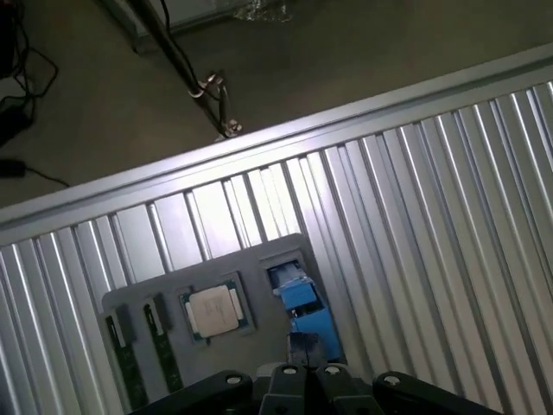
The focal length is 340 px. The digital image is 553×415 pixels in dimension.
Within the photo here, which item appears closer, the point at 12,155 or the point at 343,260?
the point at 343,260

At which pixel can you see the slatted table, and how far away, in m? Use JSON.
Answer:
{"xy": [432, 215], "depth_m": 0.336}

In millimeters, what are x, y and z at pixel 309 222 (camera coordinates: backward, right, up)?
(-334, 33, -11)

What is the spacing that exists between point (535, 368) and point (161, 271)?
0.378 m

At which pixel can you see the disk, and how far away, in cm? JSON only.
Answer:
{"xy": [304, 312], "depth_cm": 17.7}

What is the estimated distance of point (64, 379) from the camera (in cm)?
32.7

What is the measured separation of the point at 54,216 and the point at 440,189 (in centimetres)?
38.5

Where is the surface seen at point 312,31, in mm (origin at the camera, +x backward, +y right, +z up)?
(-1181, 127, 629)

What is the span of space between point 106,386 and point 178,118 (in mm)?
1001

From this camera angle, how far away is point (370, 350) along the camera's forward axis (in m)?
0.329

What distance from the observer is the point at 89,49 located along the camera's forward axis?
119.4cm

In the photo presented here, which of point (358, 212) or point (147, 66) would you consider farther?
point (147, 66)

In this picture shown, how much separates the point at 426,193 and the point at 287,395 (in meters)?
0.294

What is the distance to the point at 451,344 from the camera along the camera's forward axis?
32.9 centimetres

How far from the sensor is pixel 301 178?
1.105 feet

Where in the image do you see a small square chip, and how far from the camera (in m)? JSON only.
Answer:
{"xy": [215, 309], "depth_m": 0.311}

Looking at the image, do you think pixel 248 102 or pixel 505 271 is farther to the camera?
pixel 248 102

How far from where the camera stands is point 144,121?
117.9 centimetres

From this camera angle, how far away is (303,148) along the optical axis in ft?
1.109

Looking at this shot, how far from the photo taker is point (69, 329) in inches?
12.97
